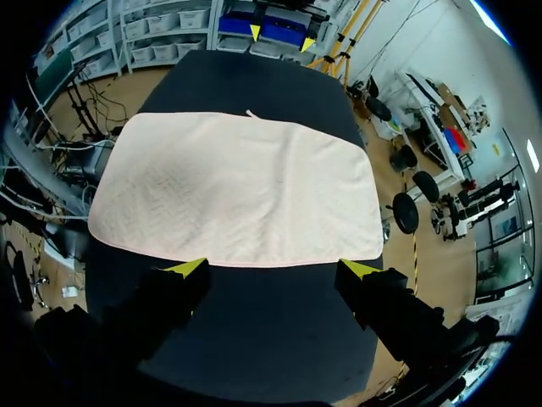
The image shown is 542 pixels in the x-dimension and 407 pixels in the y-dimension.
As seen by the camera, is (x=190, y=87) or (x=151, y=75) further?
(x=151, y=75)

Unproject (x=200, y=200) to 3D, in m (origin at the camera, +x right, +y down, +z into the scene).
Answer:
(-0.142, -0.002, 0.318)

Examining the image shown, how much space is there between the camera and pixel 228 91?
432 mm

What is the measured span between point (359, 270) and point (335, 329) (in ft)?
1.037

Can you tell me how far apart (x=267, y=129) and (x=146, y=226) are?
1.135ft

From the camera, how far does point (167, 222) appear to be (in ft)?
0.938

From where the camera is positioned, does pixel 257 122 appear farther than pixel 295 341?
Yes

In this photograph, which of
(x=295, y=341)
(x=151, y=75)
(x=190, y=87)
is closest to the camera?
(x=295, y=341)

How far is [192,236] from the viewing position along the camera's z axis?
0.950 ft

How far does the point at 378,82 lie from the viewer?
1.560m

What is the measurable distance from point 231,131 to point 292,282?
1.154ft

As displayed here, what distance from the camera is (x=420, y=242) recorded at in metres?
1.337

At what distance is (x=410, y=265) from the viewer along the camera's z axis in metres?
1.213

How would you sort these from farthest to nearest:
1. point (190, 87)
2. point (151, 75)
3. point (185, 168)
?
point (151, 75)
point (190, 87)
point (185, 168)

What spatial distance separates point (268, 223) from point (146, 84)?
2.090 meters

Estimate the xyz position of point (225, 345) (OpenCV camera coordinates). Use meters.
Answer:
(-0.089, 0.257, 0.233)

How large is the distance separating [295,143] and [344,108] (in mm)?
293

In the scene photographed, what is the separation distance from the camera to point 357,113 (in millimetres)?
1674

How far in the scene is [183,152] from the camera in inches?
13.53

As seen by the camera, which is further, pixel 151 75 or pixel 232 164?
pixel 151 75

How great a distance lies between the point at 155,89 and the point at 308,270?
65.6cm

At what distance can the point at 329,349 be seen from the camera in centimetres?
26.6

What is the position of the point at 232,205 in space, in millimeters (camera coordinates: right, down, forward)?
(-80, 7, 328)
